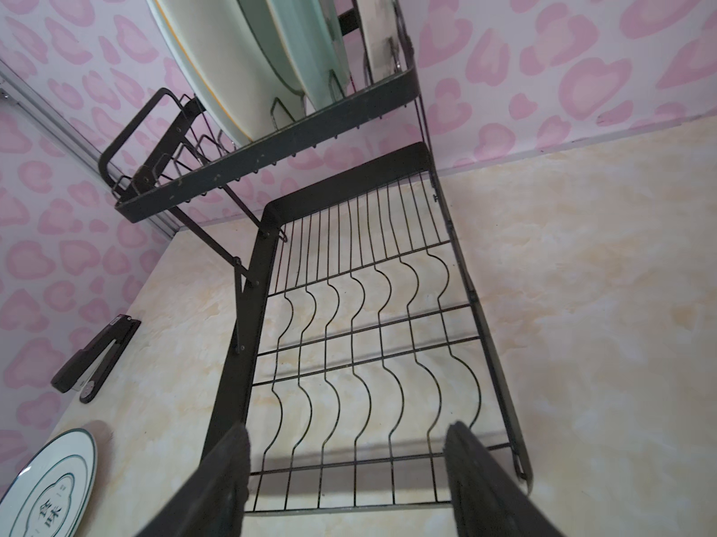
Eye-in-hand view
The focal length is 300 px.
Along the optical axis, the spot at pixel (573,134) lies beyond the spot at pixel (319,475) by 15 cm.
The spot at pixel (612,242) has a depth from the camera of 33 cm.
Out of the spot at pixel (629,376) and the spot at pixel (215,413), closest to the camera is the spot at pixel (629,376).
